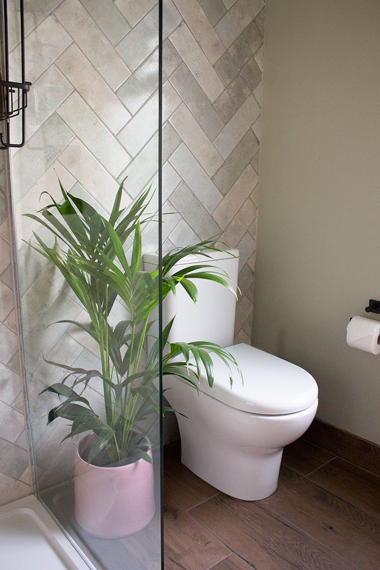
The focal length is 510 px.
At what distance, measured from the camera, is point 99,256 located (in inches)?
45.4

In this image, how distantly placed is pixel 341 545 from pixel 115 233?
51.5 inches

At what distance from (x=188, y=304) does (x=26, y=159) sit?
84cm

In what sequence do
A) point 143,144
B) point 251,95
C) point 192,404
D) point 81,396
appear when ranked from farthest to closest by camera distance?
point 251,95 > point 192,404 > point 81,396 > point 143,144

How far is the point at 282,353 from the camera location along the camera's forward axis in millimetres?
2404

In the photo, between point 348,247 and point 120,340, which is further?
point 348,247

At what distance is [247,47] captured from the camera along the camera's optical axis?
2207mm

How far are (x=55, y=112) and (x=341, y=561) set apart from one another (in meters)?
1.58

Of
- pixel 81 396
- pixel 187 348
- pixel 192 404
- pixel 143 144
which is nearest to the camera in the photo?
pixel 143 144

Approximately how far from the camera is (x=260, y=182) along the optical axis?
2375mm

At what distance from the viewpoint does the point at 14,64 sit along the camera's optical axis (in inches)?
53.3

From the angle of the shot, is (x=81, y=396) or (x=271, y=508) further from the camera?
(x=271, y=508)

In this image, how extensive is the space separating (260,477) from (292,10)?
1.87 metres

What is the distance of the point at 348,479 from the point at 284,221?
111 cm

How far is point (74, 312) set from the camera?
1.32m

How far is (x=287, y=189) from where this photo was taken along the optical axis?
7.39 feet

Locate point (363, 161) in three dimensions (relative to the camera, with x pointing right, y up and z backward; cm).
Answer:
(66, 47, -196)

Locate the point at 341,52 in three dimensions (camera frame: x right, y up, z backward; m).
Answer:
(0.58, 0.90, -1.97)

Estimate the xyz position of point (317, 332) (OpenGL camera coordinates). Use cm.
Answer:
(55, -21, -222)

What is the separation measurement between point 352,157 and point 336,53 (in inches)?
16.1

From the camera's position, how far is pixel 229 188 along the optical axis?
227 cm

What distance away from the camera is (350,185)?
6.59 feet

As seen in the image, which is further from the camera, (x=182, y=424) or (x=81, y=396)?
(x=182, y=424)
